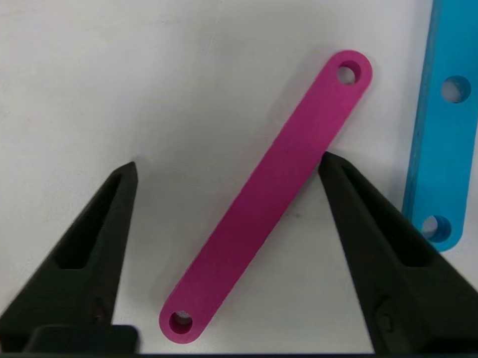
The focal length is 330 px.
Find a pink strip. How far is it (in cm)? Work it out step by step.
Location: (283, 170)
Edges: (170, 339), (361, 54)
Span in the image = √((361 - 170)² + (339 - 54)²) = 343 px
True span ≈ 12.6 cm
Depth = focal length × true span / span in the image = 330 × 12.6 / 343 = 12.1 cm
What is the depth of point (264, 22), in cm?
12.4
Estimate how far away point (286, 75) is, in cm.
12.4
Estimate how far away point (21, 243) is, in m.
0.134
